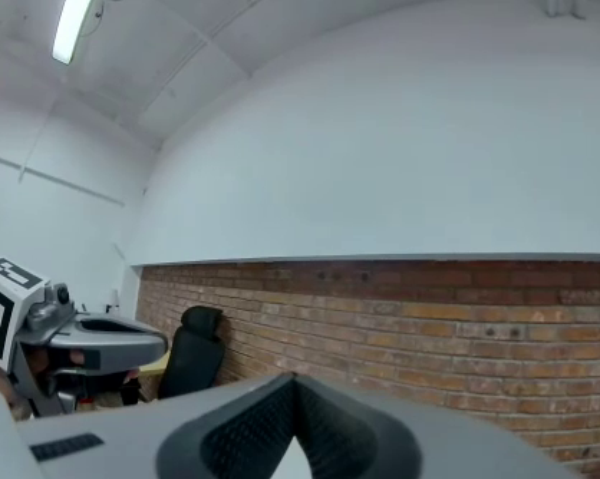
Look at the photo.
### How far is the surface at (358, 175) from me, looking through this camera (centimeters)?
79.0 cm

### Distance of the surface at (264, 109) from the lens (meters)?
1.324 m

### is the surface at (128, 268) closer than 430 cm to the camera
Yes

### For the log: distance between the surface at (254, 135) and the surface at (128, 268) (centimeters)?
206.2 cm

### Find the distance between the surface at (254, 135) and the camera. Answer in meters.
1.276 m

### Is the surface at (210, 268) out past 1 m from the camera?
Yes

